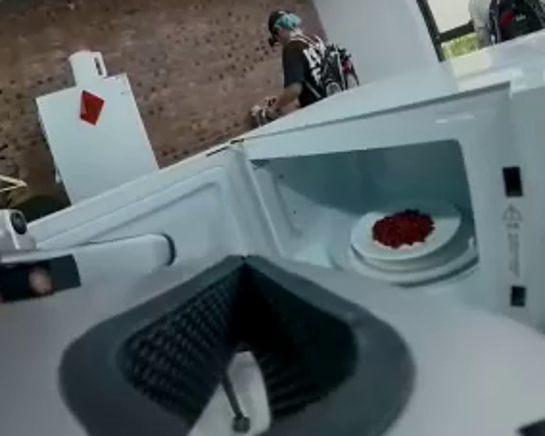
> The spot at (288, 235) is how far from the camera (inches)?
17.2 inches
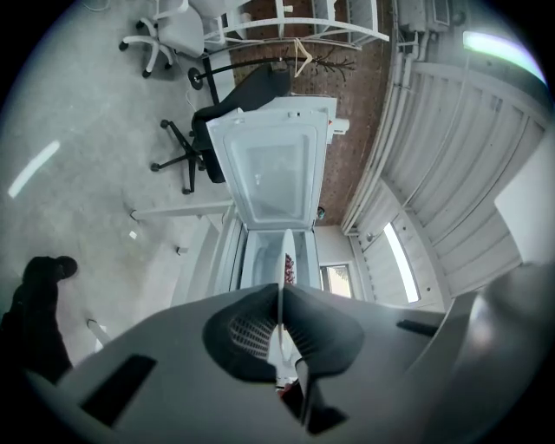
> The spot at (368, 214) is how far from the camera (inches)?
97.1 inches
